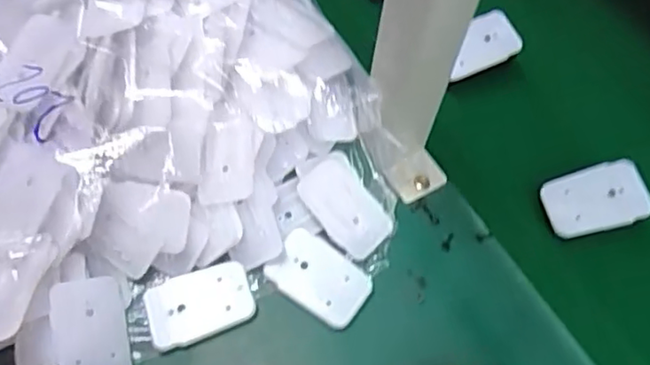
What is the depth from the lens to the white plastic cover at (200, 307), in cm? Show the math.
Edges: (147, 324), (254, 293)
True size parallel to the image plane ≈ 7.3 cm
Size in pixels = √((254 - 147)² + (324 - 293)²) = 111 px
Focal length ≈ 610 px
Depth = focal length · true size / size in pixels = 610 · 7.3 / 111 = 40.1 cm
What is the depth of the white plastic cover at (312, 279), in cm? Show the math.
Edges: (285, 239), (368, 298)
True size parallel to the image plane ≈ 7.0 cm
Size in pixels = √((368 - 285)² + (298 - 239)²) = 102 px
Depth = focal length · true size / size in pixels = 610 · 7.0 / 102 = 41.9 cm
